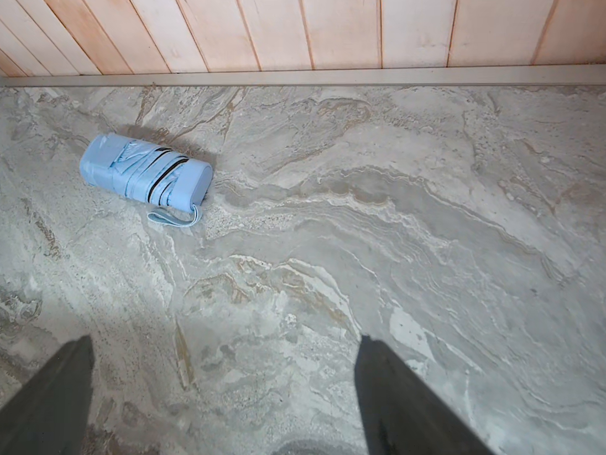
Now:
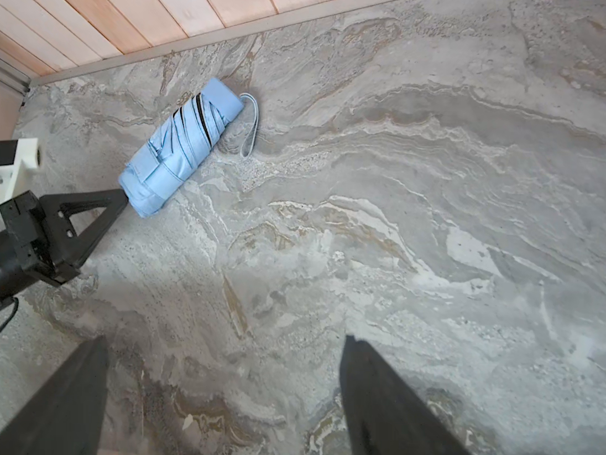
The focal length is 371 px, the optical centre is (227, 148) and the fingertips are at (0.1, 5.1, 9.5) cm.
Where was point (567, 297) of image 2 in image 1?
[487, 388]
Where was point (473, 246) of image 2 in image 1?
[412, 328]
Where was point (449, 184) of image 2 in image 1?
[398, 266]
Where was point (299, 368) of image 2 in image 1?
[240, 428]
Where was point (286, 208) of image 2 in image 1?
[247, 263]
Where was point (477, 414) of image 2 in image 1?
out of view
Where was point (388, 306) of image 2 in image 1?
[332, 375]
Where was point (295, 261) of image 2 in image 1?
[249, 317]
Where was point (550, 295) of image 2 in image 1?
[474, 385]
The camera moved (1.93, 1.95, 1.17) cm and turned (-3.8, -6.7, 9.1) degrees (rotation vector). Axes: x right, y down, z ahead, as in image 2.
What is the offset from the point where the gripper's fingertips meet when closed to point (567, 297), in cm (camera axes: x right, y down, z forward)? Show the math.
Match in image 1: (487, 388)
Lens distortion: small, but non-square pixels can throw off triangulation
Estimated depth ~ 22.3 cm
Right of the camera ~ 20.5 cm
Down from the camera ~ 8.4 cm
Offset = (right, down, depth) - fingertips = (20.5, 8.4, 22.3) - (0.1, 5.1, 9.5) = (20.4, 3.3, 12.8) cm
Between the fingers? no
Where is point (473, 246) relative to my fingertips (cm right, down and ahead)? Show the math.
Match in image 1: (412, 328)
Lens distortion: small, but non-square pixels can throw off triangulation
Estimated depth ~ 25.7 cm
Right of the camera ~ 17.1 cm
Down from the camera ~ 6.3 cm
Offset = (right, down, depth) - fingertips = (17.1, 6.3, 25.7) - (0.1, 5.1, 9.5) = (17.0, 1.2, 16.2) cm
Between the fingers? no
